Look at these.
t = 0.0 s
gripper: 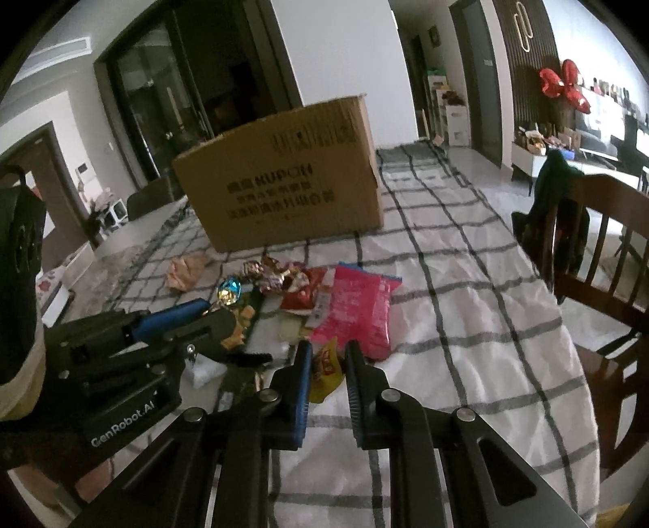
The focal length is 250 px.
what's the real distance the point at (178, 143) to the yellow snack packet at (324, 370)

201.4 cm

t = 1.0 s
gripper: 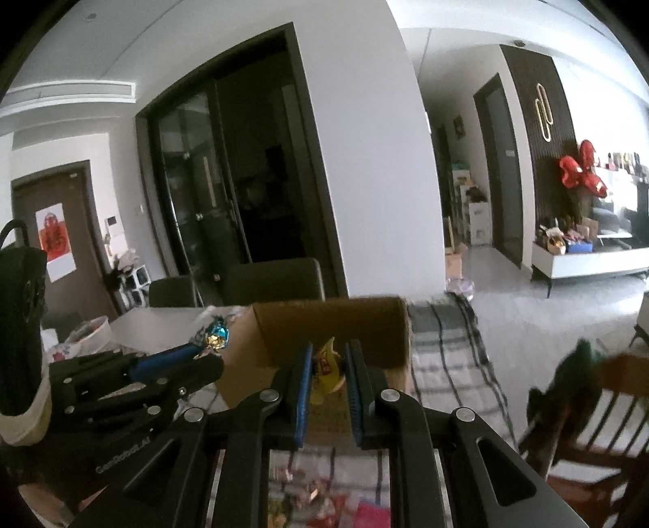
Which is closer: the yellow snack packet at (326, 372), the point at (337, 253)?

The yellow snack packet at (326, 372)

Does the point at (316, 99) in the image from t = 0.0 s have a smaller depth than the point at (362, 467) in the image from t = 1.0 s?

Nope

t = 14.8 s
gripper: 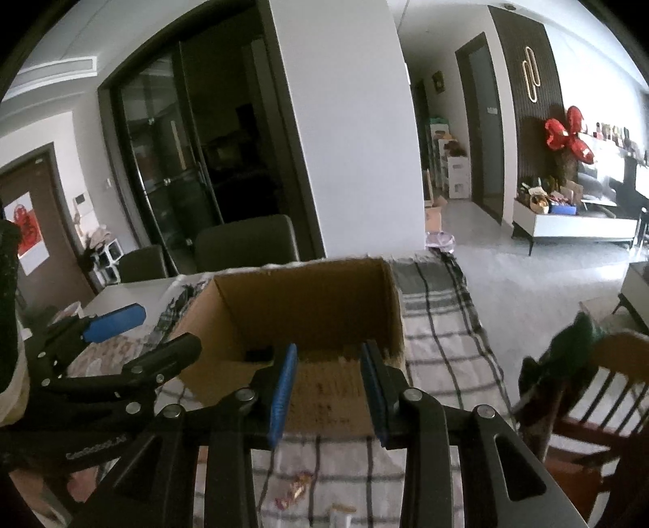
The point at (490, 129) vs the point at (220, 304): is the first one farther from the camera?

Yep

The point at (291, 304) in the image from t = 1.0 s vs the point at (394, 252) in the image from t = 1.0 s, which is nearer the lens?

The point at (291, 304) in the image from t = 1.0 s

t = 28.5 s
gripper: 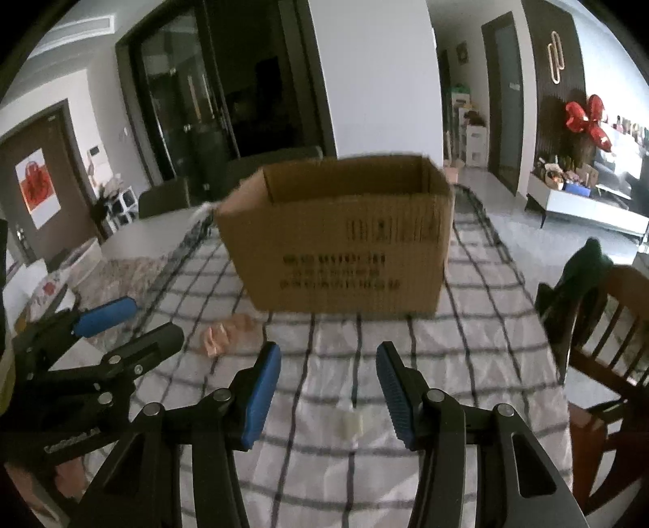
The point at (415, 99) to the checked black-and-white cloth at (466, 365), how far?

129.1 cm

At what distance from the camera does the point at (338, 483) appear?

15.8 cm

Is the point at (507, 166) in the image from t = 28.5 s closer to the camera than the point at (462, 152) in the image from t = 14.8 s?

Yep

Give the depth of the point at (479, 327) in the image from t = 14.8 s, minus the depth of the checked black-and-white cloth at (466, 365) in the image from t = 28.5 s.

11.3 cm

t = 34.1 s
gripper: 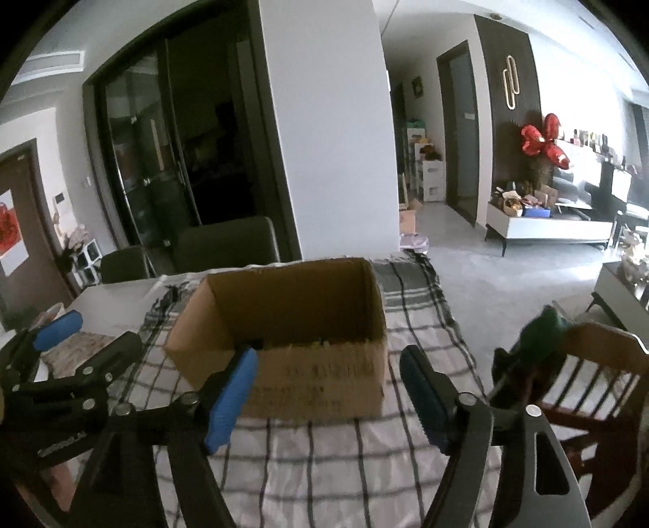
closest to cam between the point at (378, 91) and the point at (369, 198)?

The point at (378, 91)

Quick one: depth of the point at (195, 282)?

63.3 cm

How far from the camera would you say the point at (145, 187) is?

137.2 cm

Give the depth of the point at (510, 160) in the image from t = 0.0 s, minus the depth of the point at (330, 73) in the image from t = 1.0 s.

69.6 cm

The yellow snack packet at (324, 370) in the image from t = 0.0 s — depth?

10.9 cm

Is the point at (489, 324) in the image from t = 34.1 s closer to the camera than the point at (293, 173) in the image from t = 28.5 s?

Nope

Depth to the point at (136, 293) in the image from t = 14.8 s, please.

71.8 cm

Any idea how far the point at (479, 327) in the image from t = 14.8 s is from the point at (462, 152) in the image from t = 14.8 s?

341.3 cm

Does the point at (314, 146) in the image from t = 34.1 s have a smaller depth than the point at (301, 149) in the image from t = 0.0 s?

Nope

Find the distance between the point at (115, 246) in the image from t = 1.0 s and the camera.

174.4 cm

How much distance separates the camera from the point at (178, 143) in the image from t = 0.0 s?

141.3 cm

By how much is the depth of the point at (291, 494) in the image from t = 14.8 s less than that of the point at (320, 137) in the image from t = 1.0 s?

101.3 cm

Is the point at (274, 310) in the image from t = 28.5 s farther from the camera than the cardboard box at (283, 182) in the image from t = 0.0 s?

Yep

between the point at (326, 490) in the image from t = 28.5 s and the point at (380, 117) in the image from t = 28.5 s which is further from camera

The point at (380, 117) in the image from t = 28.5 s

